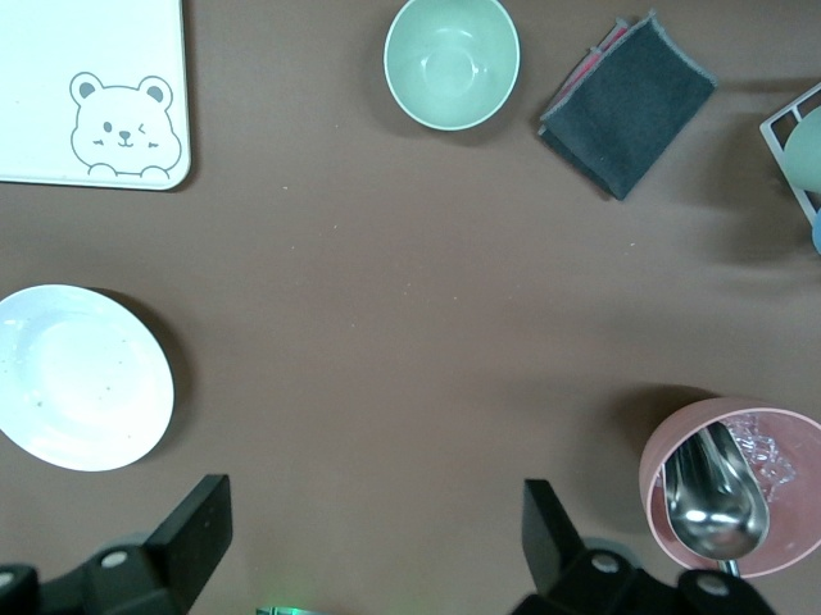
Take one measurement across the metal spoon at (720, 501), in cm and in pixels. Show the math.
Actual size: about 9.7 cm
Edge pixels: (672, 528), (756, 483)
Size in pixels = sqrt((756 - 672)^2 + (528 - 483)^2) = 95 px
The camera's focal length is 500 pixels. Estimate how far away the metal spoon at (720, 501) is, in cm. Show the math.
Depth = focal length * actual size / size in pixels = 500 * 9.7 / 95 = 51.1 cm
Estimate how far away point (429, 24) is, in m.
0.459
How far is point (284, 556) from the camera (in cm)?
64.4
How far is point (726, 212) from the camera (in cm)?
51.7
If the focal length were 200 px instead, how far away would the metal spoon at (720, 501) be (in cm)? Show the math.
Depth = focal length * actual size / size in pixels = 200 * 9.7 / 95 = 20.4 cm
